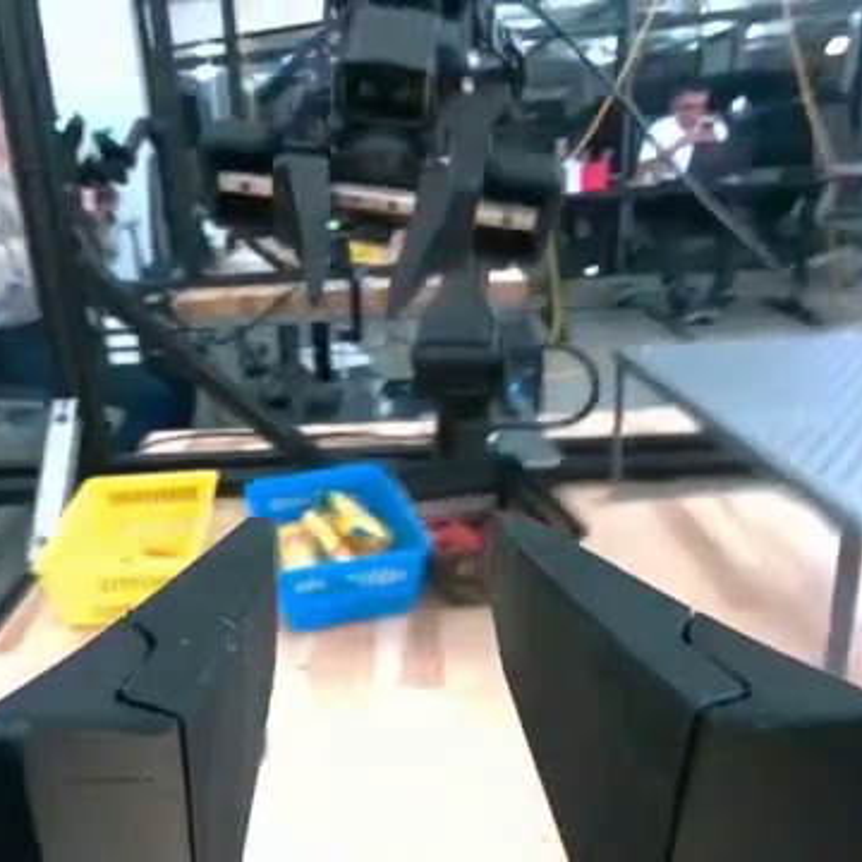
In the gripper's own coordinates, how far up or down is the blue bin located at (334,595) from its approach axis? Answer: Down 9.3 inches
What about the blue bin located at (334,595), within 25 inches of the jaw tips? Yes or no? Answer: Yes
